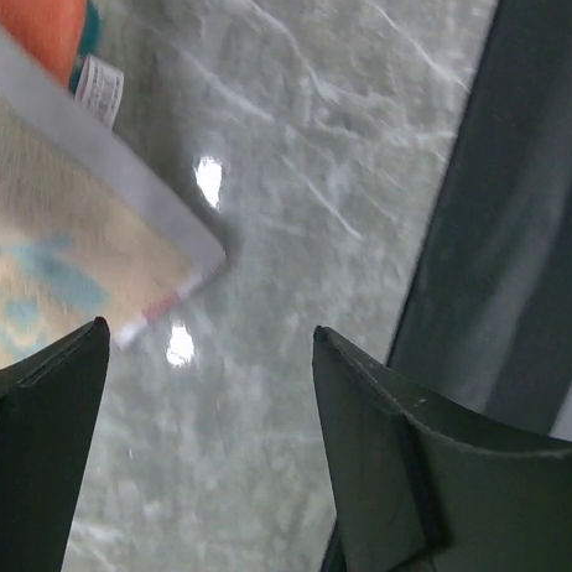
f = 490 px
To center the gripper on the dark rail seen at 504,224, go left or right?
Right
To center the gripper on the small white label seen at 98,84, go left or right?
Left
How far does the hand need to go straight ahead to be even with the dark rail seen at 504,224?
3.1 in
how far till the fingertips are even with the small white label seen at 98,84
2.8 in
